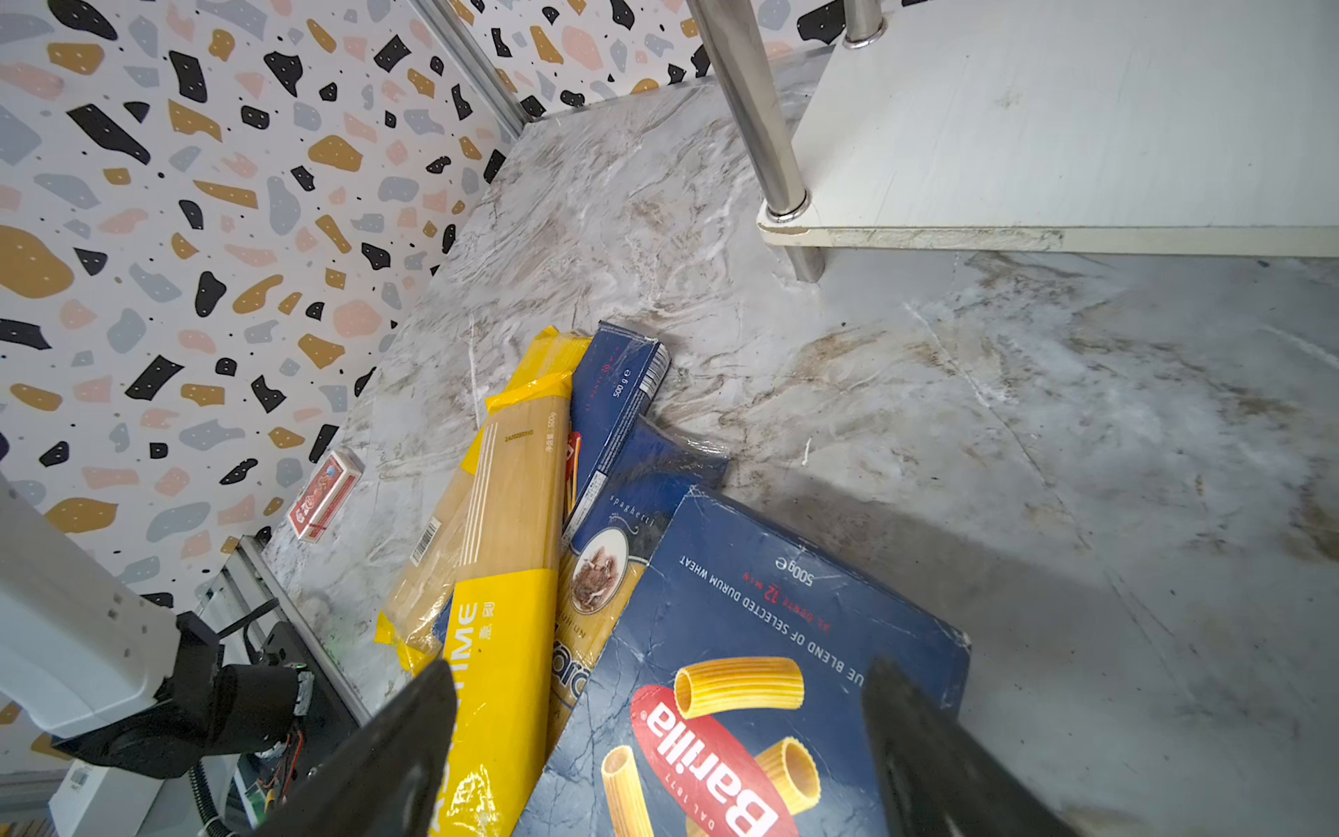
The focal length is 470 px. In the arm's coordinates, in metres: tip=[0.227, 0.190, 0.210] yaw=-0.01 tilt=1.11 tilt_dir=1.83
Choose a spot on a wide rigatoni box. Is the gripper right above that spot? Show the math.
Wide rigatoni box: pixel (713, 739)
Where the gripper would land: (810, 714)
Offset right in the image ≈ -0.043 m
Offset up in the image ≈ -0.008 m
Image right, in the arm's axes = (cos(yaw), sin(yaw)) = (cos(-0.01), sin(-0.01)) = (1.000, -0.010)
Image up, in the arm's axes = (-sin(yaw), cos(yaw)) = (0.010, 1.000)
Move = offset right × image right + offset up × image up = -0.043 × (1.000, -0.010) + (-0.008) × (0.010, 1.000) = (-0.043, -0.008) m
Goal = tip + move = (0.227, 0.190) + (-0.043, -0.008) = (0.184, 0.182) m
Length of the move = √((-0.043)² + (-0.008)²) = 0.044 m
Lined up (within 0.02 m)? 0.044 ≥ 0.02, so no
